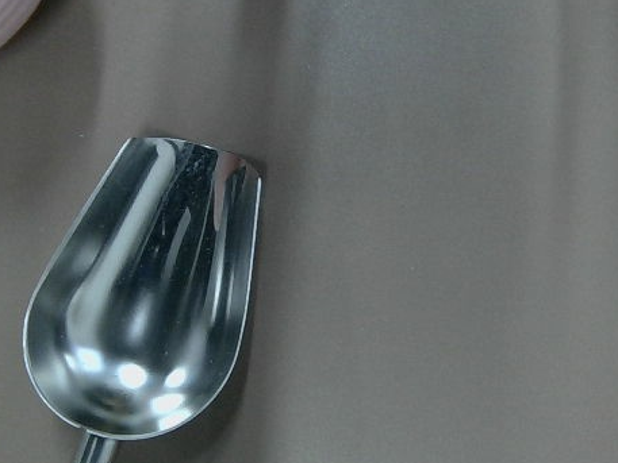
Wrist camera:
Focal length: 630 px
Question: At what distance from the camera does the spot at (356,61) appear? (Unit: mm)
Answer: 325 millimetres

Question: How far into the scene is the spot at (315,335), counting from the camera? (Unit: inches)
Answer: 12.3 inches

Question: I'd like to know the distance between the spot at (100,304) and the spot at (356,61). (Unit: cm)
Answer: 17.5 centimetres

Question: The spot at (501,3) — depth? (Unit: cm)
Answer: 32.6 centimetres

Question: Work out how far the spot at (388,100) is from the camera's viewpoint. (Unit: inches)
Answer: 12.7 inches

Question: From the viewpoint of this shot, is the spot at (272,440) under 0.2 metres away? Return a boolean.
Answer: false

